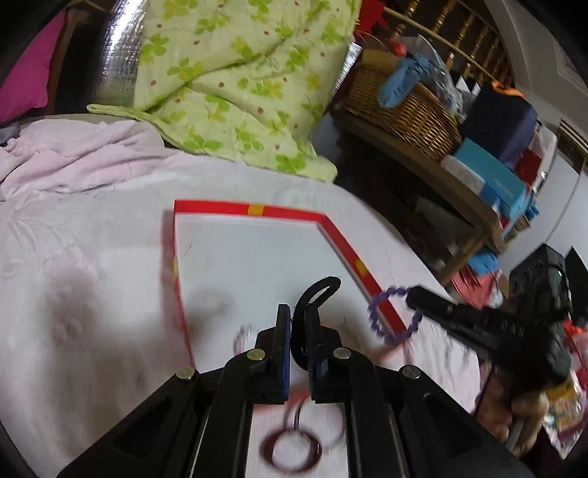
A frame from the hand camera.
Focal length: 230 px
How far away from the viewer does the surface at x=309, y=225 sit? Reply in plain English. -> Relative to the camera, the surface at x=309, y=225 sits at a depth of 40.7 cm.
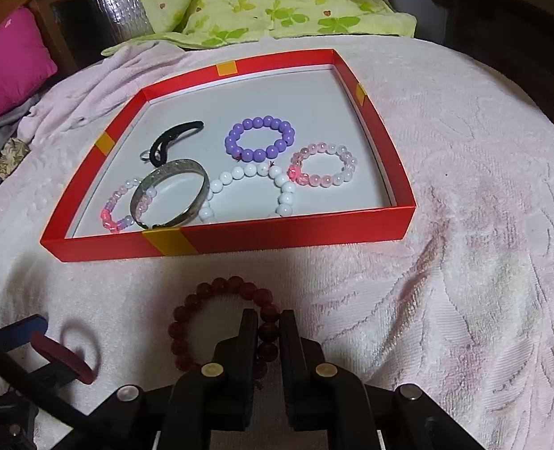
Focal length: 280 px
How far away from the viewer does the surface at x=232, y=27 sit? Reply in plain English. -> Relative to the camera, the surface at x=232, y=27 sits at a depth of 54.2 cm.
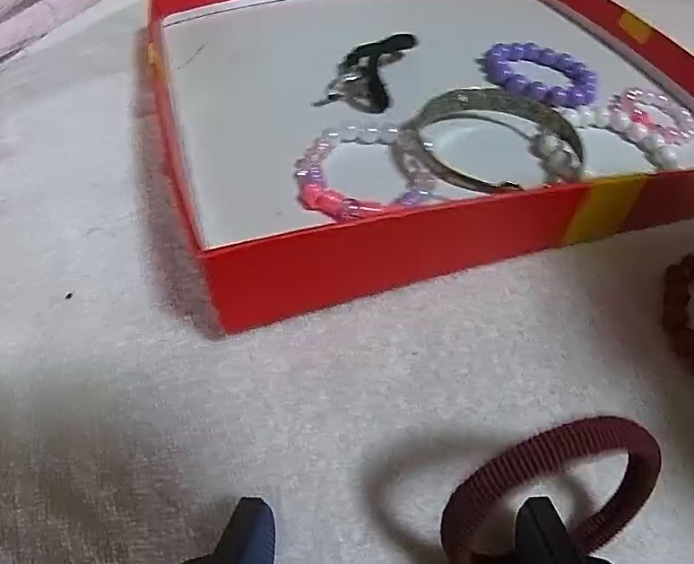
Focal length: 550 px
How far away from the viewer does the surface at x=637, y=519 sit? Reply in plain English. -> Relative to the camera, the surface at x=637, y=519 sits at a depth of 11.6 cm.
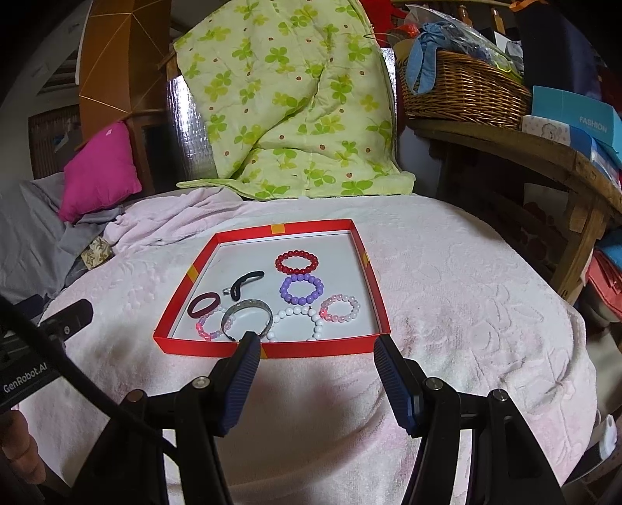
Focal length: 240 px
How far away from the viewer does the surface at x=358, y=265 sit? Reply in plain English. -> Relative to the camera, the surface at x=358, y=265 sits at a depth of 35.8 cm.
